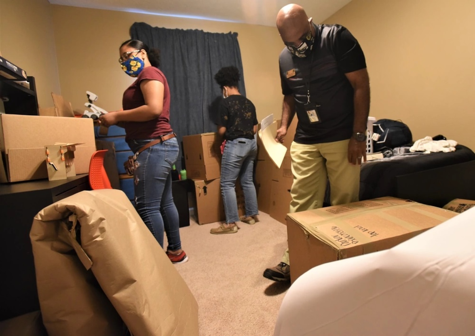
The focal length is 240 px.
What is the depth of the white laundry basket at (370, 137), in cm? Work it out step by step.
Edges: (372, 116), (368, 154)
Actual size ≈ 34.0 cm
Size in the image = √((372 − 368)² + (154 − 116)²) = 38 px
Distance = focal length × actual size ÷ size in the image = 240 × 34.0 ÷ 38 = 214.7 cm
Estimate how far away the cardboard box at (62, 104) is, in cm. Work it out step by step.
Edges: (51, 93), (73, 117)
Actual size ≈ 22.1 cm
Size in the image = √((73 − 51)² + (117 − 93)²) = 33 px
Distance = focal length × actual size ÷ size in the image = 240 × 22.1 ÷ 33 = 160.7 cm
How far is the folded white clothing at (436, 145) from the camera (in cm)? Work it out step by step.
Edges: (412, 145), (457, 144)
Actual size ≈ 34.8 cm
Size in the image = √((457 − 412)² + (145 − 144)²) = 45 px
Distance = focal length × actual size ÷ size in the image = 240 × 34.8 ÷ 45 = 185.6 cm
